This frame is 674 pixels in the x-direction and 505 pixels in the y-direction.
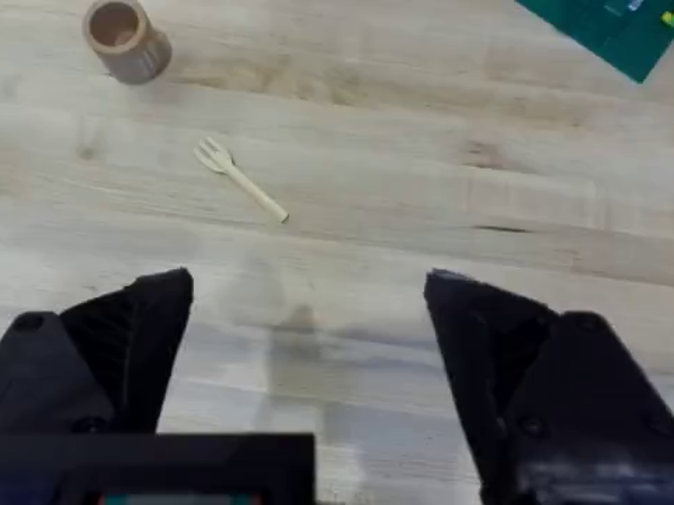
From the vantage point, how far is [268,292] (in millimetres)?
476

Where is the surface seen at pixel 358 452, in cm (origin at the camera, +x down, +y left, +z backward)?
(17.9, -1.9, -46.3)

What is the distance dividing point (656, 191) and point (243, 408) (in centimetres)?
44.5

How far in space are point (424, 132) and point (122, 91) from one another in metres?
0.301

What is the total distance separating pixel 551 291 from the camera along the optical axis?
19.52 inches

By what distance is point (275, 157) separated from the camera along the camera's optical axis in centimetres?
49.5

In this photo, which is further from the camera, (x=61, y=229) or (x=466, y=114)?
(x=466, y=114)

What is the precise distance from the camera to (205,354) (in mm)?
464

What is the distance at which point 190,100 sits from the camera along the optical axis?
498 millimetres

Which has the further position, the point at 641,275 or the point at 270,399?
the point at 641,275

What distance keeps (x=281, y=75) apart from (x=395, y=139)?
13.1cm

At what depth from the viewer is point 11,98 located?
0.486 metres

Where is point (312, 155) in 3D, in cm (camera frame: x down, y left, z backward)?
(-9.5, 2.4, -49.8)

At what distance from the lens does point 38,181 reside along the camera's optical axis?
476mm

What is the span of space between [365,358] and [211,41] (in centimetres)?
34.8

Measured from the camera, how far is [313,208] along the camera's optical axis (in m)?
0.490

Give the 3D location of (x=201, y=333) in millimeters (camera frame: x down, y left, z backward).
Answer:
(74, 125, -466)

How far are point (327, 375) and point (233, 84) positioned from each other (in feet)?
0.972

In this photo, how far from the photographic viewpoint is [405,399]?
1.549 ft

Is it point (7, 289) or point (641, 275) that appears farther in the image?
point (641, 275)

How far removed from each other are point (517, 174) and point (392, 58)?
0.170m
